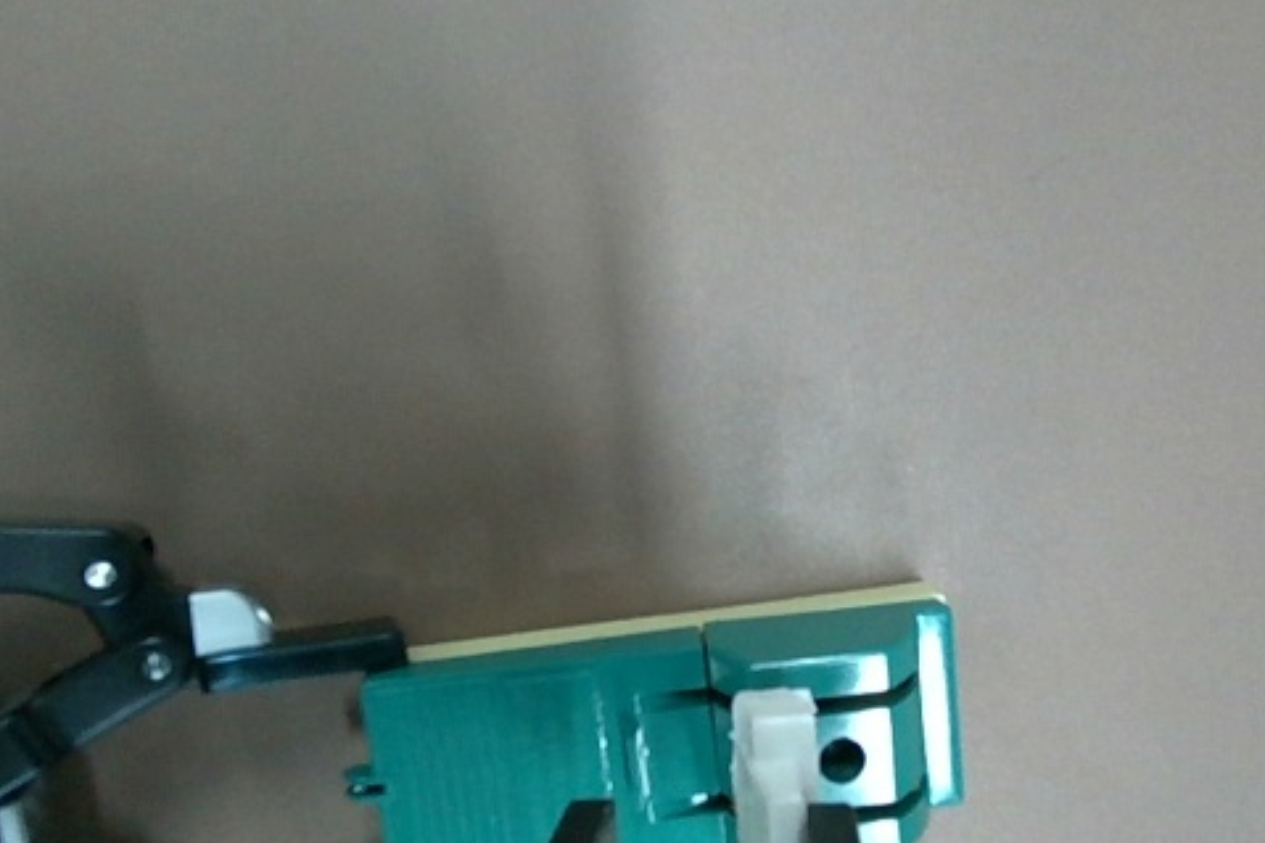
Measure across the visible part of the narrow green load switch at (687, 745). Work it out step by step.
Physical span ~ 12.4 cm
Edges: (349, 789), (955, 711)
Apparent span = sqrt((955 - 349)**2 + (789 - 711)**2) = 611 px
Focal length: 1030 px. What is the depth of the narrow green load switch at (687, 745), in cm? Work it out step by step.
Distance from the camera = focal length * physical span / apparent span = 1030 * 12.4 / 611 = 20.9 cm
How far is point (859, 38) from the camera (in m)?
0.227
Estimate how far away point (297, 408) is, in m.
0.220
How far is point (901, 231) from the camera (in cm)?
23.2
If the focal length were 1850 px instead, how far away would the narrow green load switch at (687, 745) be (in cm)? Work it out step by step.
Distance from the camera = focal length * physical span / apparent span = 1850 * 12.4 / 611 = 37.5 cm
